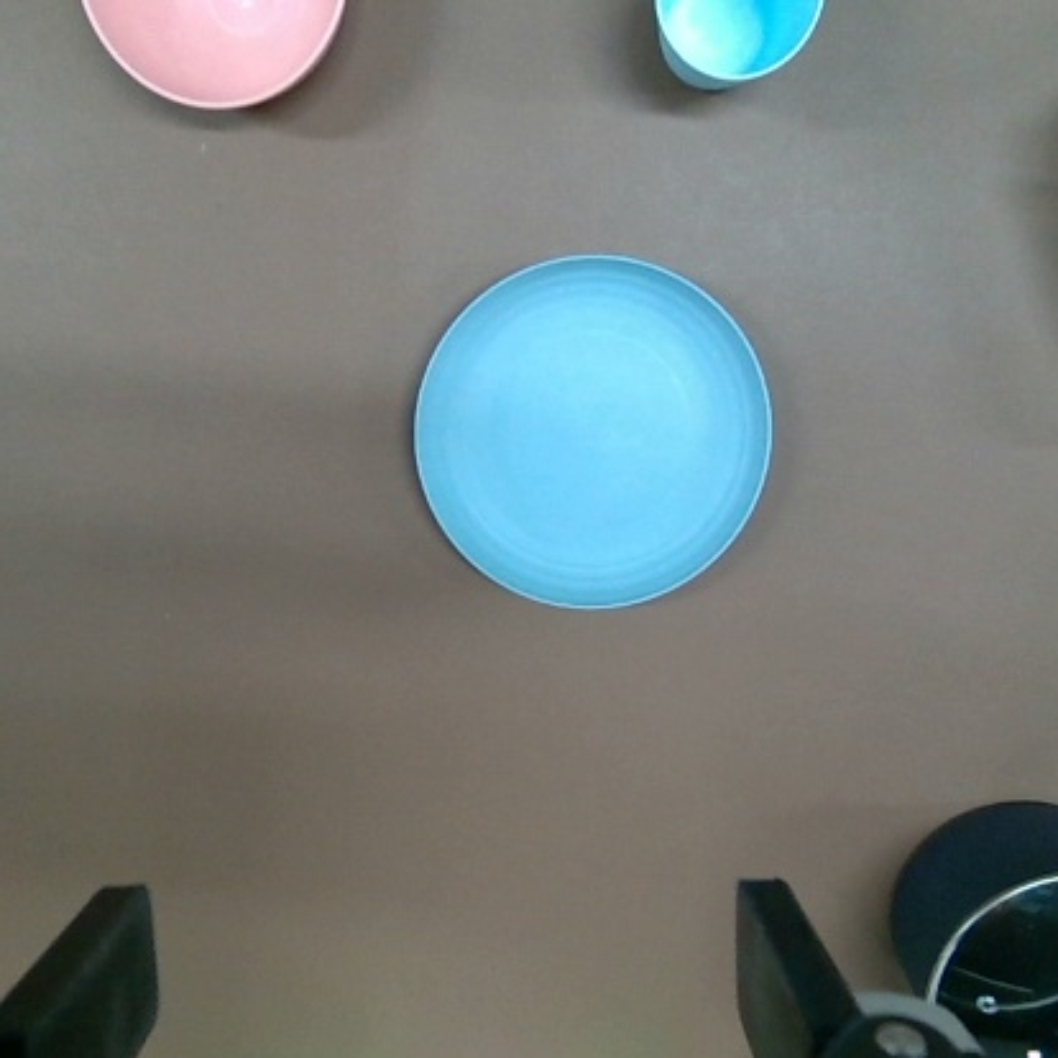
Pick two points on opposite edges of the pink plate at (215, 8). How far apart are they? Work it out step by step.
Real size ≈ 12.8 cm
Edges: (88, 14), (341, 14)
Size in the image = 341 − 88 = 253 px
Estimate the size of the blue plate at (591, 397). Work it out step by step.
Real size ≈ 20.1 cm
Edges: (415, 431), (770, 431)
Size in the image = 770 − 415 = 355 px
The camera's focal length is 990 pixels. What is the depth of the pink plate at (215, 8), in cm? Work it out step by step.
Distance from the camera = focal length × real size / size in the image = 990 × 12.8 / 253 = 50.1 cm
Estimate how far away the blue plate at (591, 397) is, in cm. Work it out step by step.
Distance from the camera = focal length × real size / size in the image = 990 × 20.1 / 355 = 56.1 cm
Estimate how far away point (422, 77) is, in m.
0.536
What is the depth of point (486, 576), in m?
0.598
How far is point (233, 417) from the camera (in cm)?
58.5
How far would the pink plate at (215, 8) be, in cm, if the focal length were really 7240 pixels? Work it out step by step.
Distance from the camera = focal length × real size / size in the image = 7240 × 12.8 / 253 = 366.3 cm
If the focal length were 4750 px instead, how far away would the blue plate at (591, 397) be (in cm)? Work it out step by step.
Distance from the camera = focal length × real size / size in the image = 4750 × 20.1 / 355 = 268.9 cm
